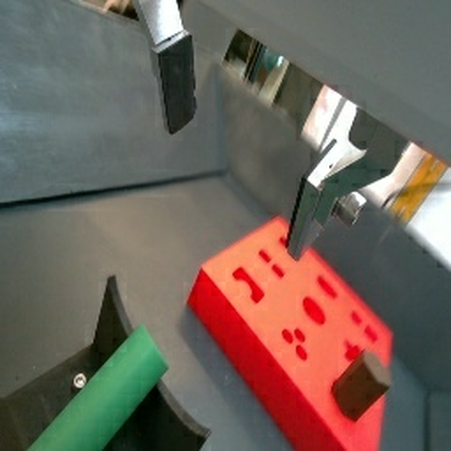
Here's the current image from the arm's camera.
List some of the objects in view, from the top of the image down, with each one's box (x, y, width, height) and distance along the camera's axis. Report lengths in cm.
- red block with holes: [189, 218, 202, 233], 32.9 cm
- green cylinder: [30, 326, 137, 125], 17.1 cm

